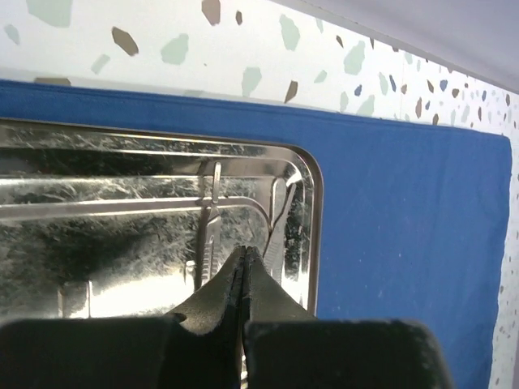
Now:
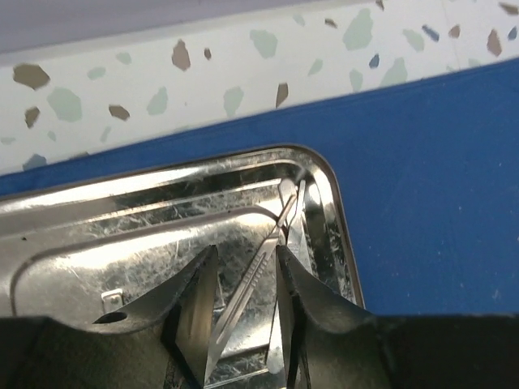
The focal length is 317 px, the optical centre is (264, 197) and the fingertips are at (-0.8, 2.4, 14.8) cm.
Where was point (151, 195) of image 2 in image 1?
[151, 163]
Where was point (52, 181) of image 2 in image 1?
[21, 109]
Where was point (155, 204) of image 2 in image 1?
[152, 175]
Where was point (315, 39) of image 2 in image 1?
[326, 50]
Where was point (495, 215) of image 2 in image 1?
[394, 236]
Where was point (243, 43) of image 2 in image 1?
[272, 24]
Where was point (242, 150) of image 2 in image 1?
[258, 141]
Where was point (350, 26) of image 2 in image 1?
[351, 51]
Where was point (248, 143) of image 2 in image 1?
[261, 133]
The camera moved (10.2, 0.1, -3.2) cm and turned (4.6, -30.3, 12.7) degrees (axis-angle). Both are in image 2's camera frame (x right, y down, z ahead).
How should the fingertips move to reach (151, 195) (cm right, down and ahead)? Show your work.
Match in image 1: (151, 163)
Lens distortion: small
Corrected for the turn = (151, 163) rotated by (-4.6, 30.3, -12.7) degrees = (321, 196)
Parallax in x = 321 - 151 = 170 px
Pixels from centre = 321 - 264 = 57 px
Depth = (focal length · move right - pixels from centre · move ahead) / parallax = (317 · 10.2 - 57 · (-3.2)) / 170 = (3233.4 - (-182.4)) / 170 = 3415.8 / 170 = 20.1 cm
Right of the camera = (x - centre x) · depth / focal length = (151 - 264) · 20.1 / 317 = -7.2 cm
Down from the camera = (y - centre y) · depth / focal length = (195 - 197) · 20.1 / 317 = -0.1 cm
Offset = (right, down, depth) - fingertips = (-7.2, -0.1, 20.1) - (-0.8, 2.4, 14.8) = (-6.4, -2.5, 5.3) cm
Between the fingers? no
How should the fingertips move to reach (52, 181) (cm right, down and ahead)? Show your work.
Match in image 1: (21, 109)
Lens distortion: small
Corrected for the turn = (21, 109) rotated by (-4.6, 30.3, -12.7) degrees = (217, 178)
Parallax in x = 217 - 52 = 165 px
Pixels from centre = 217 - 264 = -47 px
Depth = (focal length · move right - pixels from centre · move ahead) / parallax = (317 · 10.2 - (-47) · (-3.2)) / 165 = (3233.4 - 150.4) / 165 = 3083 / 165 = 18.7 cm
Right of the camera ≈ -12.7 cm
Down from the camera ≈ -0.9 cm
Offset = (right, down, depth) - fingertips = (-12.7, -0.9, 18.7) - (-0.8, 2.4, 14.8) = (-11.9, -3.3, 3.9) cm
Between the fingers? no
